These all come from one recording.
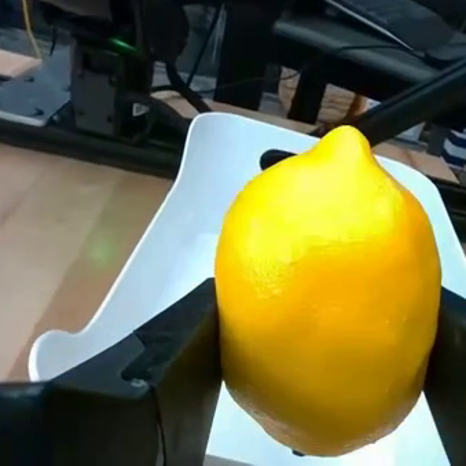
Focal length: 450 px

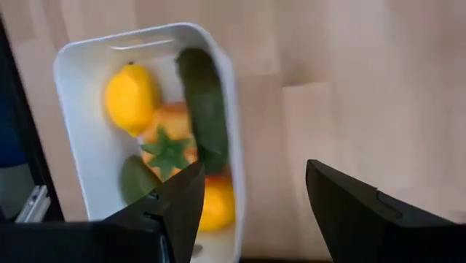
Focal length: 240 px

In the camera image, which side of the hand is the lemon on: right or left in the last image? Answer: left
